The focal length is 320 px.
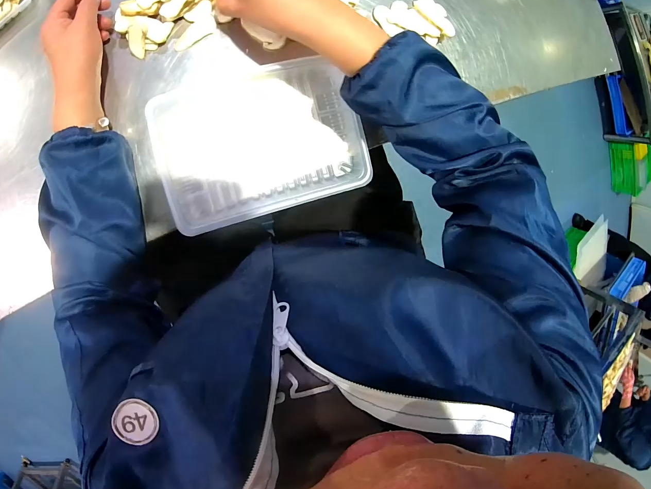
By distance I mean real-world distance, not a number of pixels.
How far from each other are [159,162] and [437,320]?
0.932 feet

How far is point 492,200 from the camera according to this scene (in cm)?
22.7

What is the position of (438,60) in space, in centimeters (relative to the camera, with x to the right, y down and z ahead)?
(10.2, -15.7, 22.9)

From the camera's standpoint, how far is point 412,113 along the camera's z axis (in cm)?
23.8

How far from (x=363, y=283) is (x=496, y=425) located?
12.2cm

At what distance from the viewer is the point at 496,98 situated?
382 millimetres

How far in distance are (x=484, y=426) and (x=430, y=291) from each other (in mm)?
92

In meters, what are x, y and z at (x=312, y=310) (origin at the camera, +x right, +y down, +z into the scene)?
(-0.008, 0.042, 0.197)

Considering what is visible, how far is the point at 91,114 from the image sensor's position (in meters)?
0.22

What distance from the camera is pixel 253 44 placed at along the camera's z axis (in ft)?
0.93

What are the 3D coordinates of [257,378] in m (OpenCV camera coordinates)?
(-0.037, 0.075, 0.163)

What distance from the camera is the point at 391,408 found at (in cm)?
13.1

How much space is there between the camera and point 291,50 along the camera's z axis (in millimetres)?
302

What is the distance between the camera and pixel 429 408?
126 millimetres

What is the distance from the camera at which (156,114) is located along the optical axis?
0.864ft
